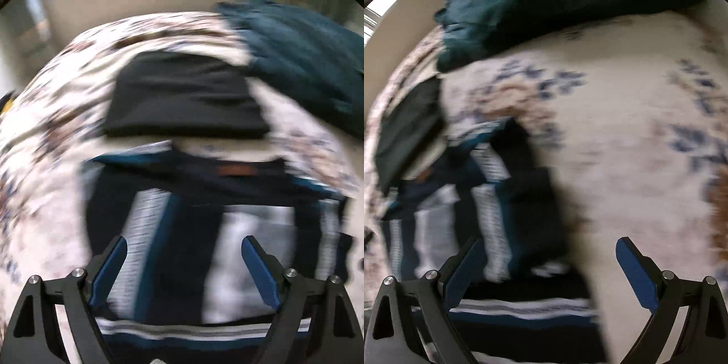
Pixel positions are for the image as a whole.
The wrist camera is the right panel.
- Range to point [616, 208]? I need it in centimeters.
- I'd say 18.0 cm.
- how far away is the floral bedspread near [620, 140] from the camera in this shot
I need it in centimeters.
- The floral bedspread near [620, 140] sits about 19.3 cm away.
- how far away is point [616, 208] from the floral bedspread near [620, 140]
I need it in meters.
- Just about 0.082 m.
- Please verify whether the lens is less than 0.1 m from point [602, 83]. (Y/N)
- N
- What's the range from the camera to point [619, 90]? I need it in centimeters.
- Somewhere near 20.9 cm.
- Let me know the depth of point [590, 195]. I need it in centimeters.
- Depth: 19.2 cm.
